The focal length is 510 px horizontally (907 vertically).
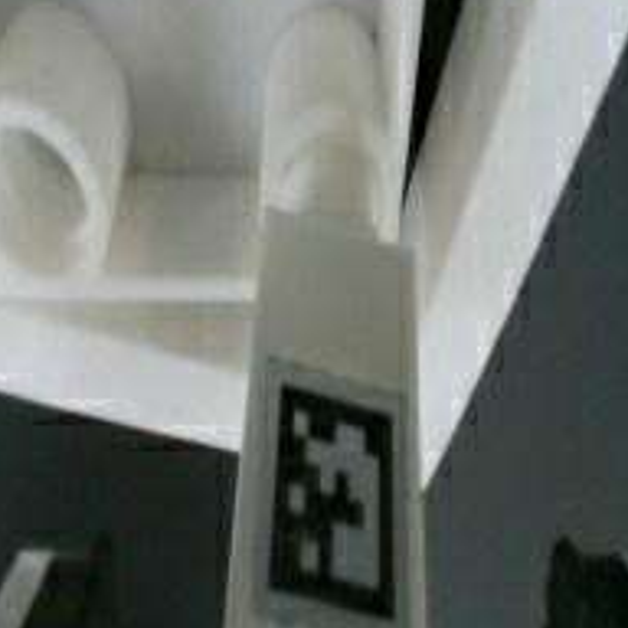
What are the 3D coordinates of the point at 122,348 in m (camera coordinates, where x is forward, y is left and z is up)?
(0.138, 0.052, -0.005)

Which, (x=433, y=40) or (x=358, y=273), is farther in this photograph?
(x=433, y=40)

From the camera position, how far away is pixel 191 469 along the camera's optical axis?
0.206 meters

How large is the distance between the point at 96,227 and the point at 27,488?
121 millimetres

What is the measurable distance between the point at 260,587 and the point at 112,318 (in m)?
0.077

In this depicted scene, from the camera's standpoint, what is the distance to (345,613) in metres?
0.081

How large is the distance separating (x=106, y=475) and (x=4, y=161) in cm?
9.9

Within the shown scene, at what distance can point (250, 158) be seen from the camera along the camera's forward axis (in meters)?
0.145

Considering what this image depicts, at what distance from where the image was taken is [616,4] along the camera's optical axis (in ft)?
0.335

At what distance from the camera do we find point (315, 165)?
11.3 cm

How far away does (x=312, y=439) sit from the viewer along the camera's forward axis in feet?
0.290

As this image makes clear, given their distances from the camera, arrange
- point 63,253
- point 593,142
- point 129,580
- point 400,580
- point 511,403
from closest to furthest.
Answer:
1. point 400,580
2. point 63,253
3. point 593,142
4. point 511,403
5. point 129,580

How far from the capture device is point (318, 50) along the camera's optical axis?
0.396 feet

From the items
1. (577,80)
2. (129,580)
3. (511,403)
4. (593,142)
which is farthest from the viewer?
(129,580)

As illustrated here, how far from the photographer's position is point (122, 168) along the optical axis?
0.438 feet

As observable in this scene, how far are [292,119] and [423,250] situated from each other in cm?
4.6

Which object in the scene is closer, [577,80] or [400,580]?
[400,580]

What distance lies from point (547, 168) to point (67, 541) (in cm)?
20.6

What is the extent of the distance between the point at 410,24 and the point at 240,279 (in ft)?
0.176

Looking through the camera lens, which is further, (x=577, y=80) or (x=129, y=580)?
(x=129, y=580)

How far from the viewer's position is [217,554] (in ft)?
0.762

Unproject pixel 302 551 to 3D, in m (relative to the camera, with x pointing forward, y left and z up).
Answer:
(0.083, 0.002, -0.021)

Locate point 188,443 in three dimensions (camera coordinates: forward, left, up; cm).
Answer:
(19.9, 4.9, -2.8)
